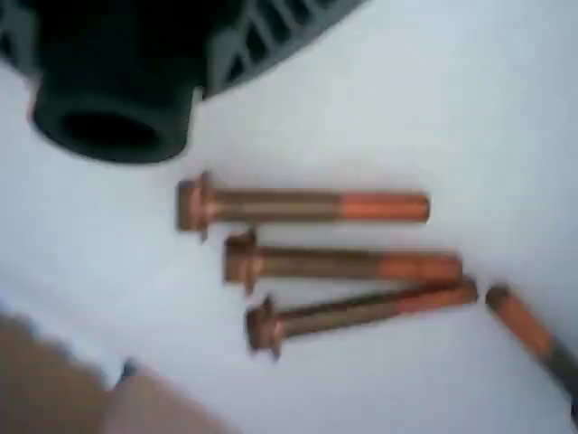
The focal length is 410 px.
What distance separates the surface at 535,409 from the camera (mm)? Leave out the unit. 203
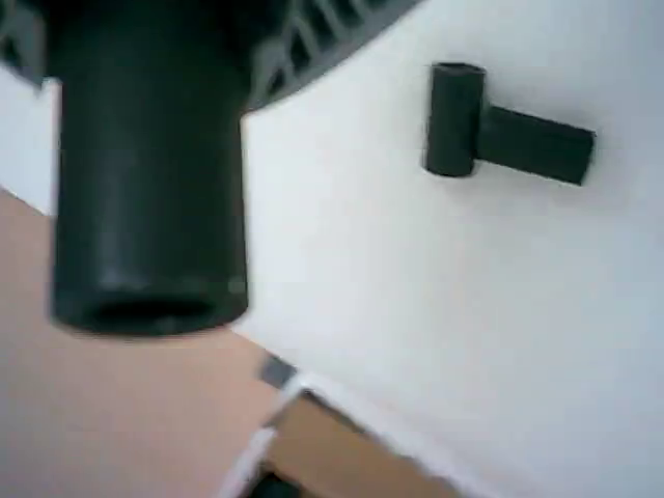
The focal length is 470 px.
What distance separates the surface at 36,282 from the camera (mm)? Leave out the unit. 317
